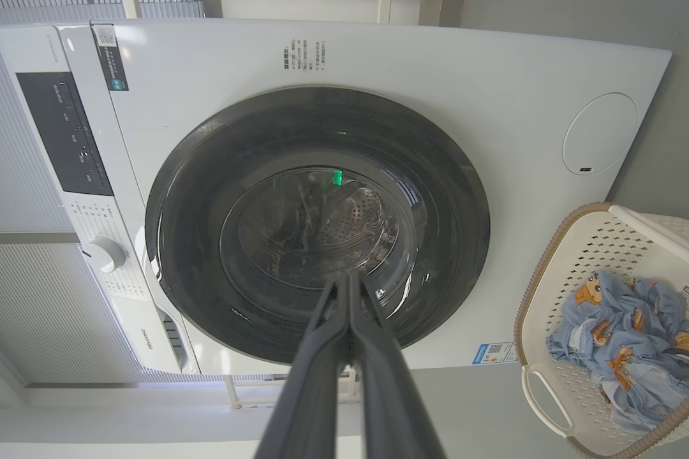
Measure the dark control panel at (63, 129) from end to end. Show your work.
Real size ≈ 14.4 cm
Edge pixels: (43, 72), (86, 193)
Size in pixels = √((86 − 43)² + (193 − 72)²) = 128 px
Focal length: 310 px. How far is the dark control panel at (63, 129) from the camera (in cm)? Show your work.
Distance = focal length × real size / size in pixels = 310 × 14.4 / 128 = 34.9 cm
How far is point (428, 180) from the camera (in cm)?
38.3
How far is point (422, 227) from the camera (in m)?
0.433
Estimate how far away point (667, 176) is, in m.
0.380
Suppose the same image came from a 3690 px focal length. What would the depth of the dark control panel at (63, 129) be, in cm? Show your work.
Distance = focal length × real size / size in pixels = 3690 × 14.4 / 128 = 415.1 cm
